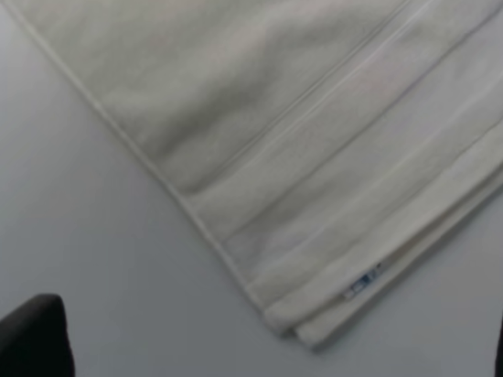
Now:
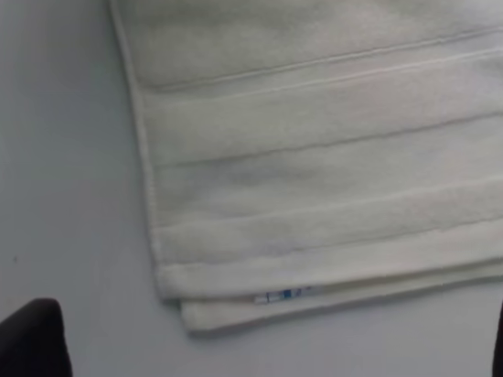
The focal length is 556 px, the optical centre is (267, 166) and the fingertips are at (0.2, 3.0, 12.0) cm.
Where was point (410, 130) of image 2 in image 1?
[381, 114]
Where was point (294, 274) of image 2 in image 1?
[362, 262]
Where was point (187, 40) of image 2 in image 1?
[196, 147]
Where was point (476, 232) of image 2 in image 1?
[475, 153]
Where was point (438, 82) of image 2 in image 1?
[379, 71]
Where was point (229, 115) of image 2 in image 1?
[251, 179]
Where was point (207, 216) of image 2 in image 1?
[276, 256]
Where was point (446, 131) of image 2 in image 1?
[406, 99]
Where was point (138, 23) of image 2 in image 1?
[160, 154]
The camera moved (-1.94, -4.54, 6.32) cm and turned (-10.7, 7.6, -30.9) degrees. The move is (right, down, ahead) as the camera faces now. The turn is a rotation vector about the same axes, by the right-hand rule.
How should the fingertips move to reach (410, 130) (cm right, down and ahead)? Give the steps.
Match in image 1: (381, 114)
Lens distortion: small
Without the rotation = (381, 114) rotated by (10.7, -7.6, 30.9) degrees = (349, 61)
Disparity in y = 61 - 130 = -69 px
Pixels from centre = 61 - 166 = -105 px
Depth = (focal length * move down - pixels from centre * move ahead) / disparity = (556 * (-4.54) - (-105) * 6.32) / (-69) = (-2524.24 - (-663.6)) / (-69) = -1860.64 / (-69) = 27.0 cm
Right of the camera = (x - centre x) * depth / focal length = (410 - 267) * 27.0 / 556 = 6.9 cm
Down from the camera = (y - centre y) * depth / focal length = (130 - 166) * 27.0 / 556 = -1.7 cm
Offset = (right, down, depth) - fingertips = (6.9, -1.7, 27.0) - (0.2, 3.0, 12.0) = (6.7, -4.7, 15.0) cm
Between the fingers? no
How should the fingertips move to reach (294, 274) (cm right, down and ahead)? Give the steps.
Match in image 1: (362, 262)
Lens distortion: small
Without the rotation = (362, 262) rotated by (10.7, -7.6, 30.9) degrees = (256, 176)
Disparity in y = 176 - 274 = -98 px
Pixels from centre = 176 - 166 = 10 px
Depth = (focal length * move down - pixels from centre * move ahead) / disparity = (556 * (-4.54) - 10 * 6.32) / (-98) = (-2524.24 - 63.2) / (-98) = -2587.44 / (-98) = 26.4 cm
Right of the camera = (x - centre x) * depth / focal length = (294 - 267) * 26.4 / 556 = 1.3 cm
Down from the camera = (y - centre y) * depth / focal length = (274 - 166) * 26.4 / 556 = 5.1 cm
Offset = (right, down, depth) - fingertips = (1.3, 5.1, 26.4) - (0.2, 3.0, 12.0) = (1.1, 2.1, 14.4) cm
Between the fingers? no
